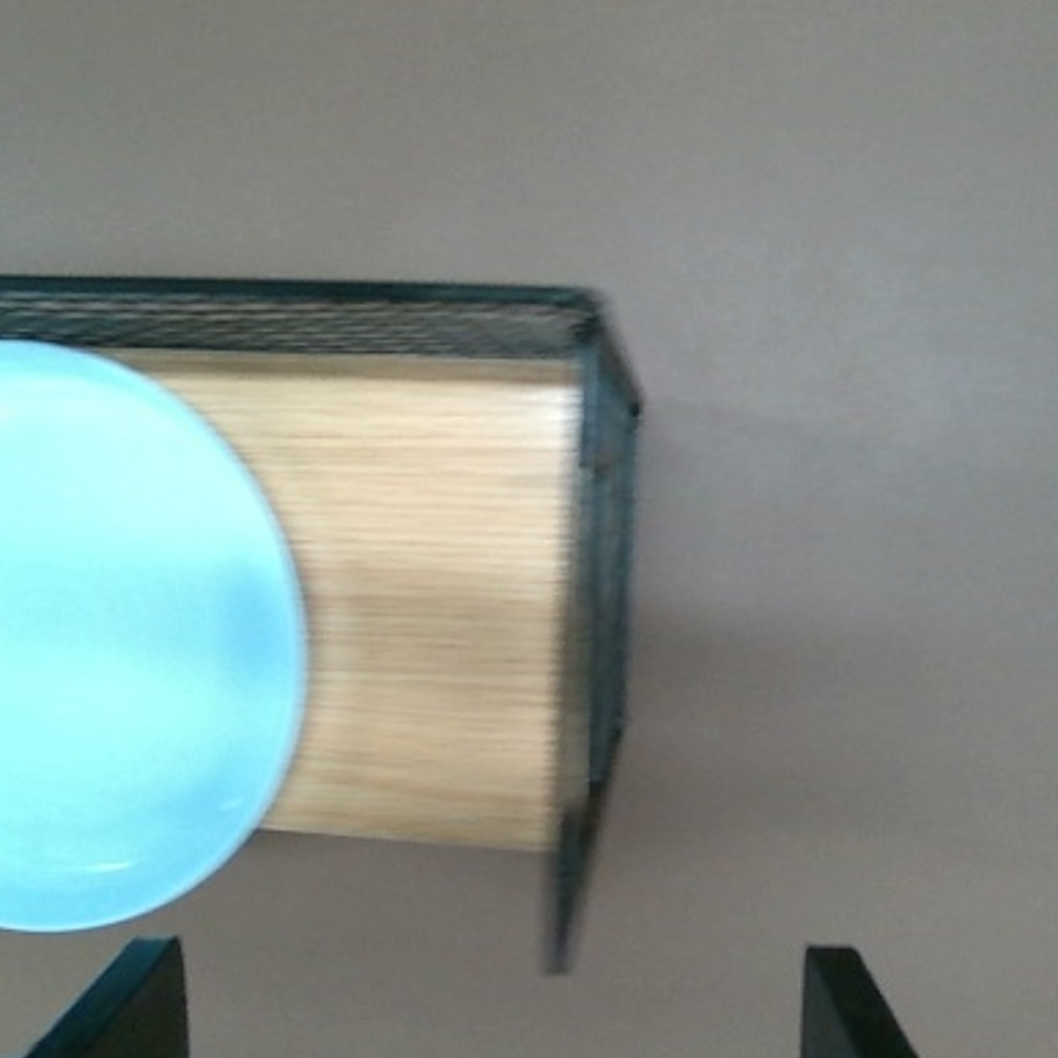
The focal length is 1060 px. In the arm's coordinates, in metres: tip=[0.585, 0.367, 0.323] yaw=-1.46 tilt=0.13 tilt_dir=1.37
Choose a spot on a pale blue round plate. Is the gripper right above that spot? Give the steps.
Pale blue round plate: at (23, 612)
Spot straight below the gripper: (599, 739)
Error right in the picture ≈ -0.188 m
Error up in the picture ≈ 0.040 m
Picture right, in the arm's axes = (cos(yaw), sin(yaw)) = (cos(-1.46), sin(-1.46)) = (0.111, -0.994)
Picture up, in the arm's axes = (-sin(yaw), cos(yaw)) = (0.994, 0.111)
Move = error right · picture right + error up · picture up = -0.188 · (0.111, -0.994) + 0.040 · (0.994, 0.111) = (0.019, 0.191) m
Target = tip + move = (0.585, 0.367) + (0.019, 0.191) = (0.604, 0.558) m
Distance to move = √(0.019² + 0.191²) = 0.192 m
Lined up (within 0.02 m)? 0.192 ≥ 0.02, so no
